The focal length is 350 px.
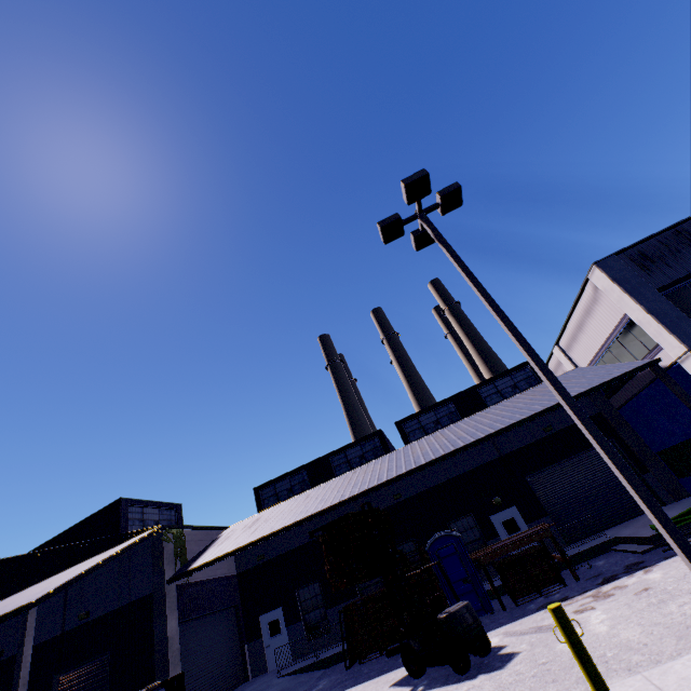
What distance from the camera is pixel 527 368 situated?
2481 centimetres

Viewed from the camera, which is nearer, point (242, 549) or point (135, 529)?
point (242, 549)

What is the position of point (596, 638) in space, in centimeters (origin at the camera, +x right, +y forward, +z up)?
(522, 718, -609)

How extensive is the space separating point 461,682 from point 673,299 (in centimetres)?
1586

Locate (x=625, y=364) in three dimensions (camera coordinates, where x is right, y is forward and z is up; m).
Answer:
(12.92, 15.93, -0.87)

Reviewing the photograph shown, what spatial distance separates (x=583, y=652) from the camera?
4.77m

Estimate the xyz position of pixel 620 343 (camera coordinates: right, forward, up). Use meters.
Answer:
(13.45, 16.91, 0.08)

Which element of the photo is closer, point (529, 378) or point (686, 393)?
point (686, 393)

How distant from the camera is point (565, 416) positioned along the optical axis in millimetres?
19891

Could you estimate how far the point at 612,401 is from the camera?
64.2ft

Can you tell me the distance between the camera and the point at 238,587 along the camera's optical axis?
819 inches

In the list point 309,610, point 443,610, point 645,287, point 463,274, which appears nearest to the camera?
point 463,274

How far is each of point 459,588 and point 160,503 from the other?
61.0ft

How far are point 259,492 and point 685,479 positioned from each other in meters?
25.4

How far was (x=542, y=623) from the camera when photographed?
9.42 meters

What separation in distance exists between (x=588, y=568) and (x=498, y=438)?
308 inches

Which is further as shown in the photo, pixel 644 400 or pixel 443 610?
pixel 644 400

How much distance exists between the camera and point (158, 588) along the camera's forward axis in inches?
632

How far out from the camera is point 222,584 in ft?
64.8

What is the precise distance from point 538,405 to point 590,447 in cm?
595

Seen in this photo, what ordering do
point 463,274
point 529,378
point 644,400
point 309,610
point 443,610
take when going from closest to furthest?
point 463,274 < point 443,610 < point 644,400 < point 309,610 < point 529,378

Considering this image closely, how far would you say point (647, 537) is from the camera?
12094 mm

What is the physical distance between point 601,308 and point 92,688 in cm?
2923
